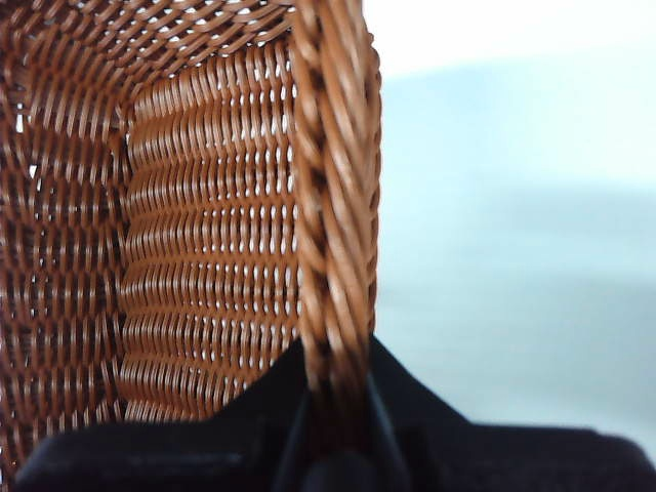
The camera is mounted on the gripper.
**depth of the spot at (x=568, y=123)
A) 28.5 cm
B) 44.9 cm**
A

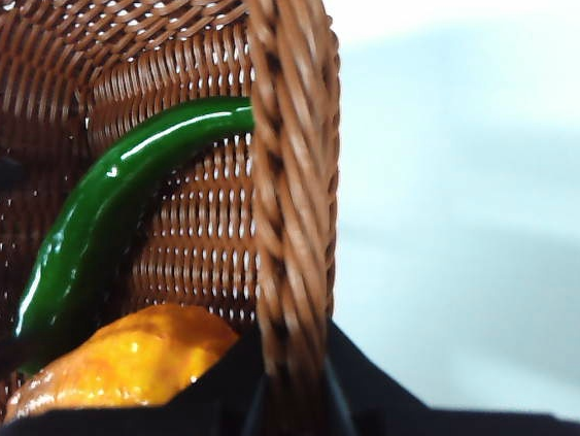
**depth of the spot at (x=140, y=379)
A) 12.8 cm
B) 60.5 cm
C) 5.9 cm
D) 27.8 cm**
A

